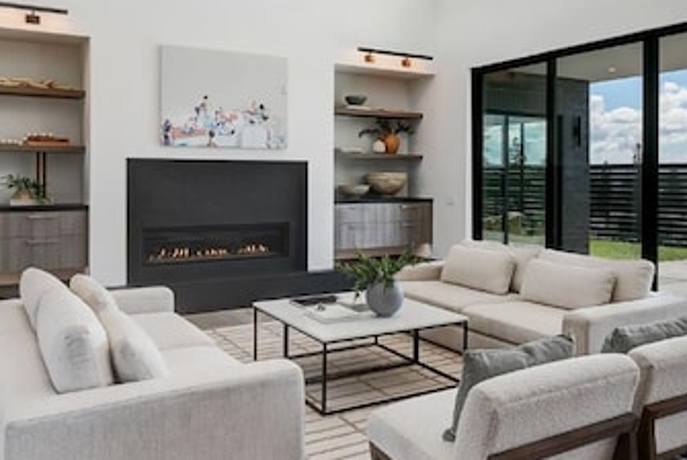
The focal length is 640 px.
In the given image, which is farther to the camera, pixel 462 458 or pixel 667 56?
pixel 667 56

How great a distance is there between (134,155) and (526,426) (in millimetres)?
5160

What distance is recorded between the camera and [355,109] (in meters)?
7.53

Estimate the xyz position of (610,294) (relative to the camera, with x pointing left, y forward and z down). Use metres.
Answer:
(-1.82, 4.31, 0.43)

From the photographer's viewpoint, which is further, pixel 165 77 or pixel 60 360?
pixel 165 77

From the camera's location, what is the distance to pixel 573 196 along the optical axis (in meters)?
6.34

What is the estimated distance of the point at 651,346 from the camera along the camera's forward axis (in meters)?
2.48

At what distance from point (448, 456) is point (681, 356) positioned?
40.3 inches

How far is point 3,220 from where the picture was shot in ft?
18.9

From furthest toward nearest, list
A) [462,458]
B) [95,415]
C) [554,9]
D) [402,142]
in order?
[402,142] → [554,9] → [95,415] → [462,458]

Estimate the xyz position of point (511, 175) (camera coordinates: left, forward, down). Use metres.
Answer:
(-1.91, 7.11, -0.63)

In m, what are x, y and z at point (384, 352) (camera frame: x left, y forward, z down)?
(-0.32, 4.95, 0.90)

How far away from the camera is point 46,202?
6156 mm

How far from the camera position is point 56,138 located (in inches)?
246

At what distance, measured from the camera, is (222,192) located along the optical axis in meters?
6.74

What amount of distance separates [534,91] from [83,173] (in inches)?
185

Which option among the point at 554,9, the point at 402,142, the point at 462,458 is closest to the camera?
the point at 462,458

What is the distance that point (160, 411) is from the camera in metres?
2.58

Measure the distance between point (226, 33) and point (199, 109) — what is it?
2.89 ft

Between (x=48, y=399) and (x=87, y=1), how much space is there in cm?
467

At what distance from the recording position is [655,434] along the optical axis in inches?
97.2

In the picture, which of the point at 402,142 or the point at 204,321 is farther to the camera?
the point at 402,142

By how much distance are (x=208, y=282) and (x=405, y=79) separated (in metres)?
3.70
